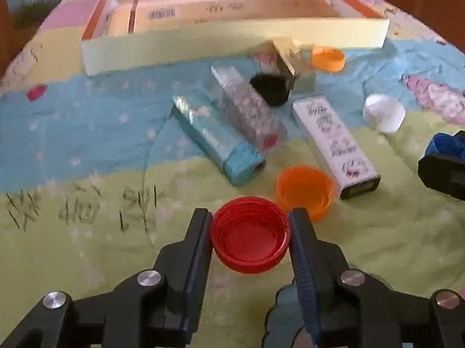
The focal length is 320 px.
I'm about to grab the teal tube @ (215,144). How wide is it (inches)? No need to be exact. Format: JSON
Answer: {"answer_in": 1}
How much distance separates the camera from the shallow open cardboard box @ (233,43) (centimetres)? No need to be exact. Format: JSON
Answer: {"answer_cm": 27}
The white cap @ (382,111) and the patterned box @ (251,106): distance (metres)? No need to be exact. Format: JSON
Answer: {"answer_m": 0.09}
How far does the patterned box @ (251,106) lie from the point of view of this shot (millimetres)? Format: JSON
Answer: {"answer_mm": 197}
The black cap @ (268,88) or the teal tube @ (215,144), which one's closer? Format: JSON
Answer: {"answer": "teal tube"}
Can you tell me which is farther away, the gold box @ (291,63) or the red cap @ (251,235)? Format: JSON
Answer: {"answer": "gold box"}
